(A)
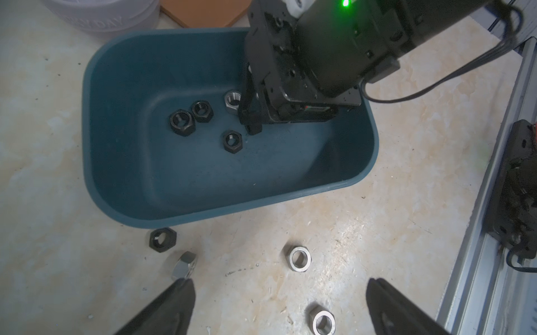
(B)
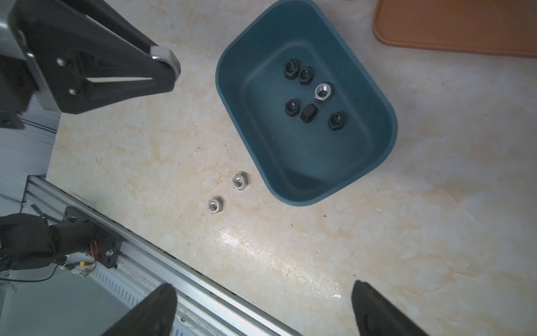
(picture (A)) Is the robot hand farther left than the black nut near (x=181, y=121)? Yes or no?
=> No
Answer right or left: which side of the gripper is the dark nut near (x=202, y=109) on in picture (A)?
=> Left
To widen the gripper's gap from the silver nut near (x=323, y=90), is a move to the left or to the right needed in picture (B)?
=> Left
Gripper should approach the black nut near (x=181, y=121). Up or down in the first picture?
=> Up
